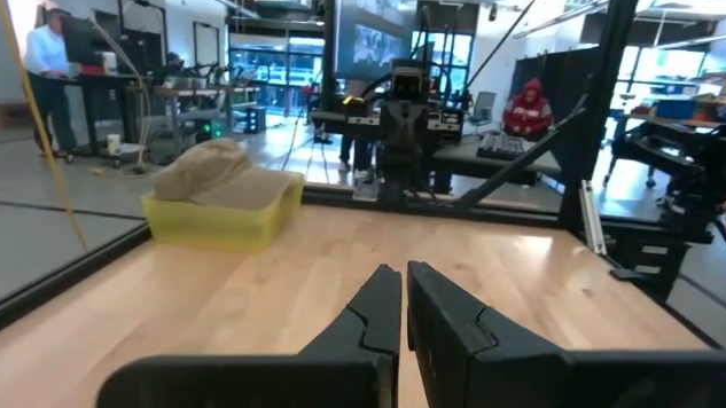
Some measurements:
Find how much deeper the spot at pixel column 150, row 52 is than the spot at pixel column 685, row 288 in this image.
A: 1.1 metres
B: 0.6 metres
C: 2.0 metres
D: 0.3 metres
C
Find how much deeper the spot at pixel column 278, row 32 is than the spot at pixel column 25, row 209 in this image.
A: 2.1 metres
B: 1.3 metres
A
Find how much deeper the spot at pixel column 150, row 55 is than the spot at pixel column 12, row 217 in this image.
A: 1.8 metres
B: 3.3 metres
A
